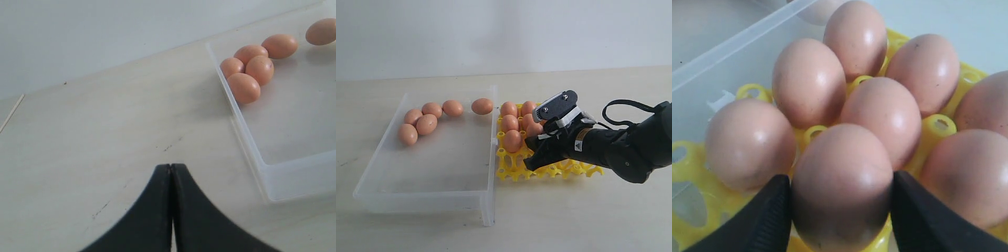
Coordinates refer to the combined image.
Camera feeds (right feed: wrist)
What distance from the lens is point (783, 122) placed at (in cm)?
12.8

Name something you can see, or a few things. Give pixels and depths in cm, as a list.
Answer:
- brown egg (841, 170): 9.5 cm
- yellow tray (929, 140): 14.9 cm

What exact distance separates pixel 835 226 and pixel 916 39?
0.367ft

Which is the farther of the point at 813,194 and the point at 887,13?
the point at 887,13

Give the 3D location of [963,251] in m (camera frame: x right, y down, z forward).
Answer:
(0.027, 0.028, 0.065)

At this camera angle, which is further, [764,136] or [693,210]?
[693,210]

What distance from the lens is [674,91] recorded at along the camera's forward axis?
127 millimetres

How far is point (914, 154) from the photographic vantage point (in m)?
0.143

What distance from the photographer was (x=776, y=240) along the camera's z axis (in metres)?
0.097

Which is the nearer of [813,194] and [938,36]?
[813,194]

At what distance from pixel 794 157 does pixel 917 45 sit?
0.089 m

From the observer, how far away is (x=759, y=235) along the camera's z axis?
0.078 meters

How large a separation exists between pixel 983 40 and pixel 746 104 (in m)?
0.256

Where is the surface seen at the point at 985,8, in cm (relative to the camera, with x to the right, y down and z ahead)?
(16.3, -13.2, 32.1)

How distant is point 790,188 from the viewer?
0.368 ft

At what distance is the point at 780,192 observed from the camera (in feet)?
0.332

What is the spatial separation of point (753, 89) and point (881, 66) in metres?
0.081

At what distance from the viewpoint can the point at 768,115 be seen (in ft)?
0.406
